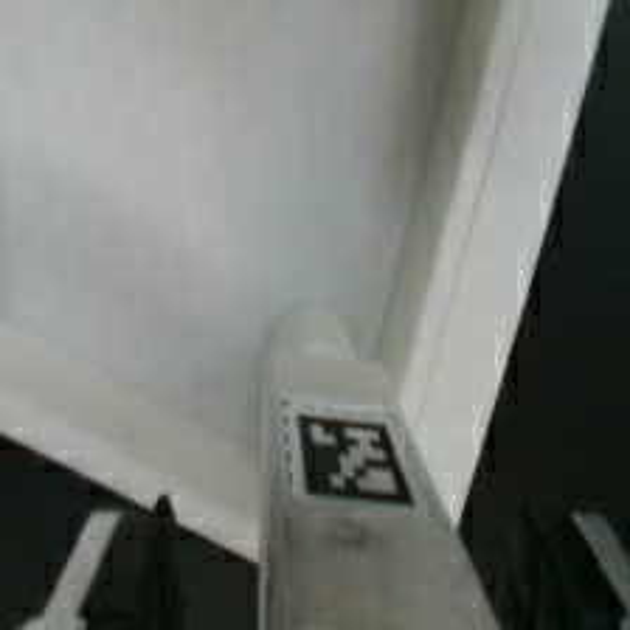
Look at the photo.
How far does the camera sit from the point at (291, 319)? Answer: 141 mm
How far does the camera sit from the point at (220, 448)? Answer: 143 mm
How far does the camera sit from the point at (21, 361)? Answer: 123 mm
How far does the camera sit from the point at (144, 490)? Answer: 121 mm
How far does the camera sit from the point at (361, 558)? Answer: 68 mm
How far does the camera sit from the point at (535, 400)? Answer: 162 mm
